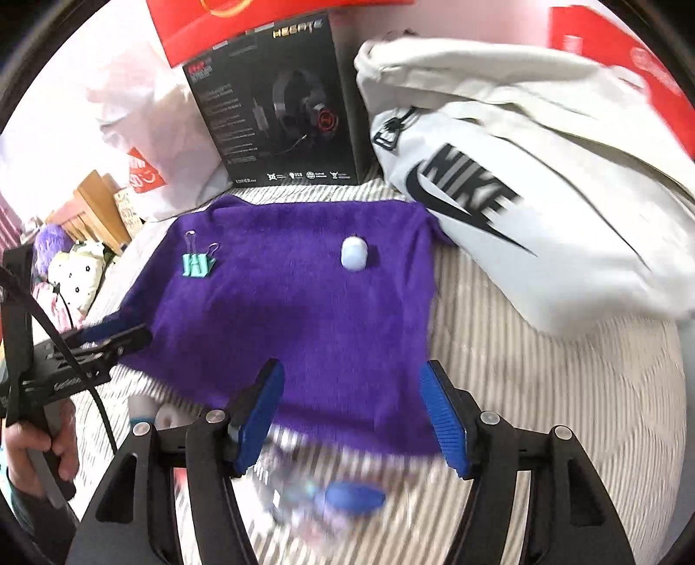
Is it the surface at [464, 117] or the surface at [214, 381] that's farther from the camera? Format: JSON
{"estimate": "surface at [214, 381]"}

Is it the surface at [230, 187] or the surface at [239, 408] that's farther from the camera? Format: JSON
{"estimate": "surface at [230, 187]"}

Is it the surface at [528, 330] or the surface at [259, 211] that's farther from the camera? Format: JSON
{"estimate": "surface at [259, 211]"}

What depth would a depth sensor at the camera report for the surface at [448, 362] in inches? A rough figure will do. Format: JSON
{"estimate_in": 8}

